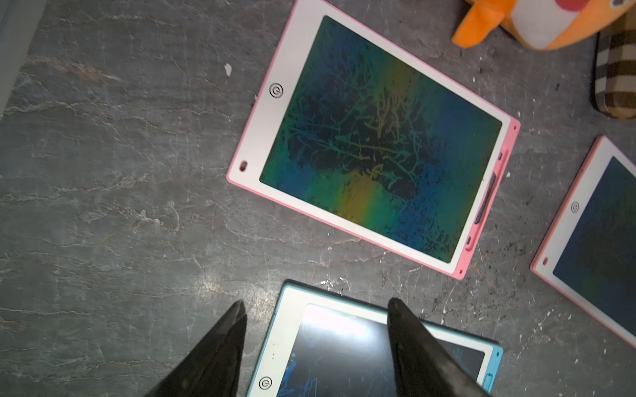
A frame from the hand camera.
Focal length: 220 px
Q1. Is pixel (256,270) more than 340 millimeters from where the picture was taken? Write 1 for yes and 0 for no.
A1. 0

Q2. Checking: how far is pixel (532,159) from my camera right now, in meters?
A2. 0.271

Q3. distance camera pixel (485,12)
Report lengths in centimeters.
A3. 22.2

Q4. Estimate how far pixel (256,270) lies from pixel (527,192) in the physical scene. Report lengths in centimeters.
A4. 33.1

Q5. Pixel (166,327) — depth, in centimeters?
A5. 21.2

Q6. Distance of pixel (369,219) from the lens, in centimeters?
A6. 23.7

